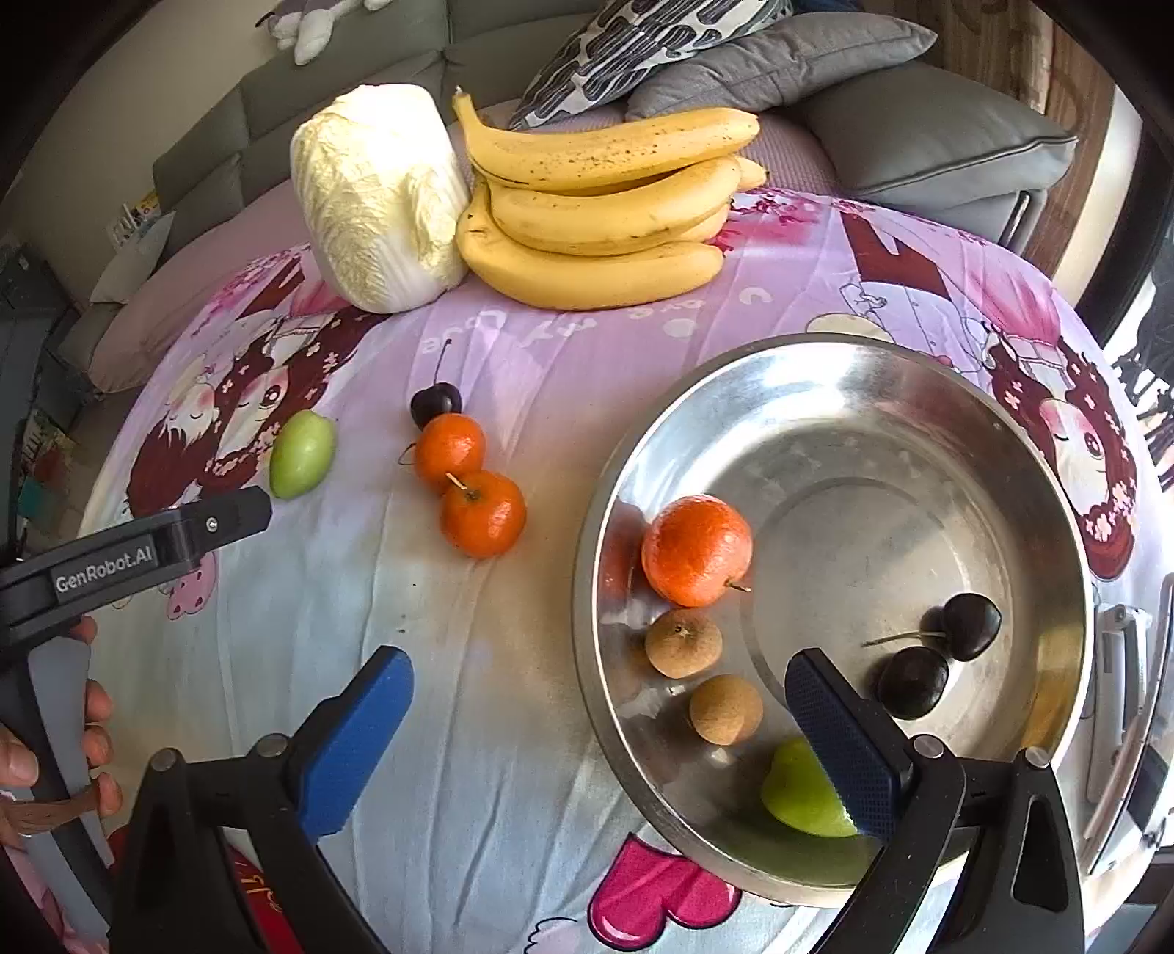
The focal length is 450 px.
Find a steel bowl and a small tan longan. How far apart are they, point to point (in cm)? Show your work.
Steel bowl: at (886, 488), depth: about 17.8 cm
Small tan longan: at (682, 643), depth: about 14.6 cm
Offset across the image: about 12.0 cm
Depth offset = 17.8 - 14.6 = 3.2 cm
Total distance = sqrt(offset across the image^2 + depth offset^2) = sqrt(12.0^2 + 3.2^2) = 12.4 cm
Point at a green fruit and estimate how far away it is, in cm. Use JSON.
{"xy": [800, 796], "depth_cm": 11.2}
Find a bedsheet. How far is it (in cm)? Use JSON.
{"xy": [495, 829], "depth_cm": 13.9}
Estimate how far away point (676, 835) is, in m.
0.111
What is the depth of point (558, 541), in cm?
19.0
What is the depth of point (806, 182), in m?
0.324
